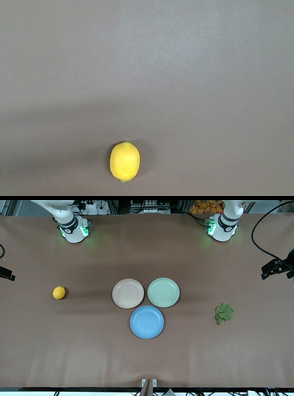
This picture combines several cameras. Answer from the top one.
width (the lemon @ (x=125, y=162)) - 66 mm.
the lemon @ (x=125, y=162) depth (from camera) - 539 mm.
